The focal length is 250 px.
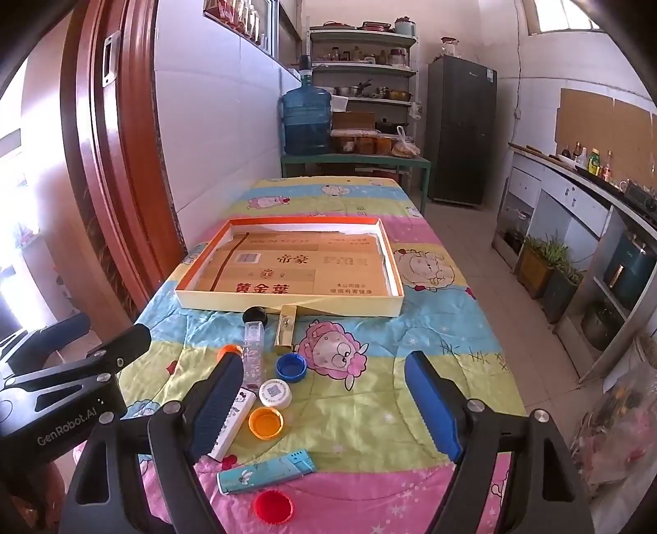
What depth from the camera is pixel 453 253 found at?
1.452m

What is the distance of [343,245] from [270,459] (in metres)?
0.349

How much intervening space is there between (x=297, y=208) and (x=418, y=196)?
6.519 feet

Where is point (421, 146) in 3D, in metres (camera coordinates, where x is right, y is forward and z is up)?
(0.945, 2.093, 1.387)

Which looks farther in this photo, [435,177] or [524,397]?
[435,177]

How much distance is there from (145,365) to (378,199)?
2.128 ft

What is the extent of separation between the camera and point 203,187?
512mm

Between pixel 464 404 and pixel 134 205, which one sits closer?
pixel 464 404

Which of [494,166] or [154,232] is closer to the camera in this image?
[154,232]

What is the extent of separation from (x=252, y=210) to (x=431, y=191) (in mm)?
2031

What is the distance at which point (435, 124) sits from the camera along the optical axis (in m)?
1.767

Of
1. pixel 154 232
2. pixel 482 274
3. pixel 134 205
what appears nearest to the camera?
pixel 134 205

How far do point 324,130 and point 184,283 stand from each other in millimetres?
1210

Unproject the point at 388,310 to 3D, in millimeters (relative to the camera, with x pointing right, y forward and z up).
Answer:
(76, 300, -29)

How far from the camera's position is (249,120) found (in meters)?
0.728

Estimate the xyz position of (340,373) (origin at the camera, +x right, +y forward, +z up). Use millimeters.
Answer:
(14, 246, -88)

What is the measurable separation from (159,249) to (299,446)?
408 mm

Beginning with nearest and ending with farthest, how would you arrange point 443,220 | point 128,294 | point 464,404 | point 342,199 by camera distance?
point 464,404
point 128,294
point 342,199
point 443,220

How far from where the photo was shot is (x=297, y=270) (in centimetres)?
37.7

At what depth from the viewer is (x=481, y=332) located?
0.280 meters

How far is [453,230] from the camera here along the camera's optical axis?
5.610 feet

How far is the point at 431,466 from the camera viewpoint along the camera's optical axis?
16.3 cm

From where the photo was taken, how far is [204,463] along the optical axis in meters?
0.163
